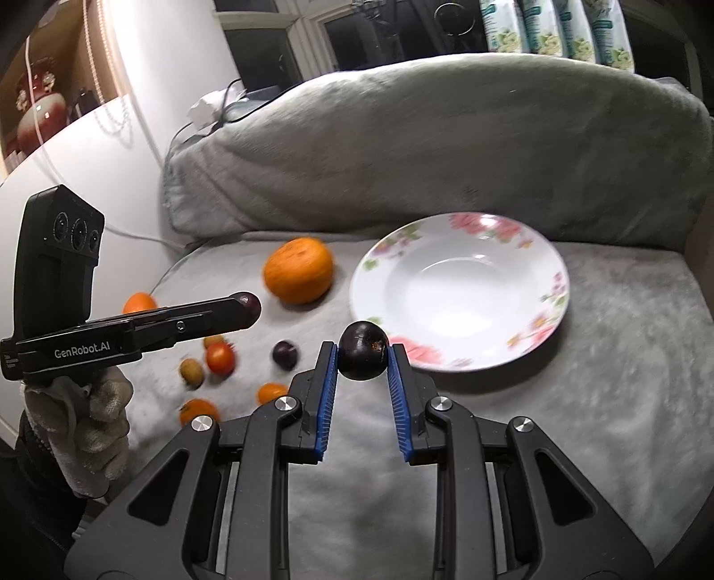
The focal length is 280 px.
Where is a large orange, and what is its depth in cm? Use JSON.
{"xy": [298, 271], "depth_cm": 25.0}
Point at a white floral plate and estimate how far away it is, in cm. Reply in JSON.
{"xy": [469, 291], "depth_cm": 22.7}
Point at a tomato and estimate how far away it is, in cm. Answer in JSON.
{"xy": [219, 355], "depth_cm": 22.6}
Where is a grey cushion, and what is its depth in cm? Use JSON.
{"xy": [286, 174], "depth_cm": 30.9}
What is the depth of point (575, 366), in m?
0.14
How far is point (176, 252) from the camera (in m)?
0.49
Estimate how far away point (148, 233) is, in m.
0.42
